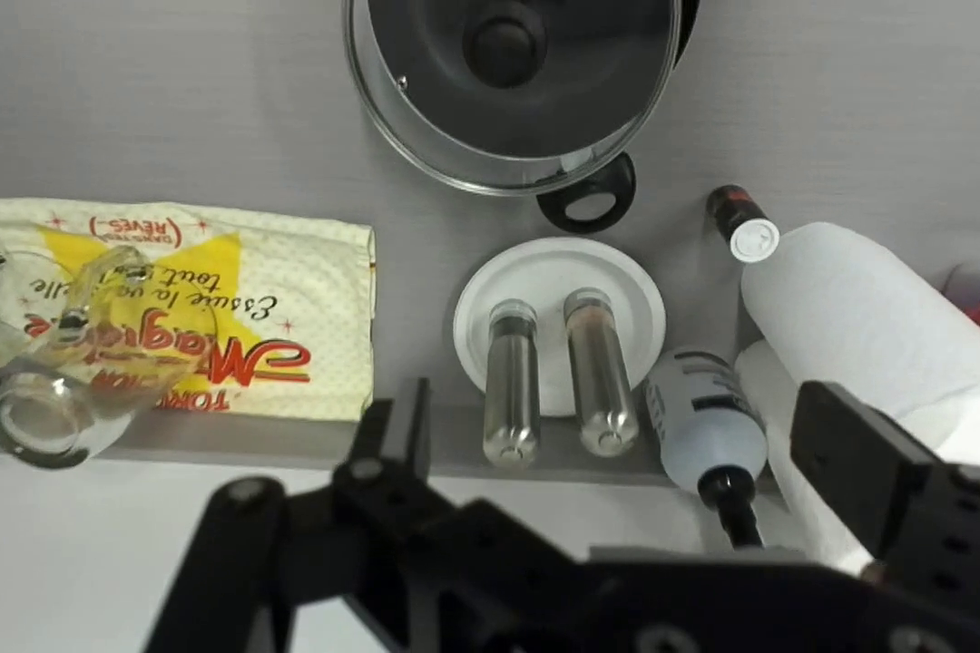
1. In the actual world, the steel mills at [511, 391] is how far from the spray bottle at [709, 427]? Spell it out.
One hundred ninety-six millimetres
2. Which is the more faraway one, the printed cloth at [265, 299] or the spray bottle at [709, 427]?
The printed cloth
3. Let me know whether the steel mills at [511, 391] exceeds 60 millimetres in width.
Nope
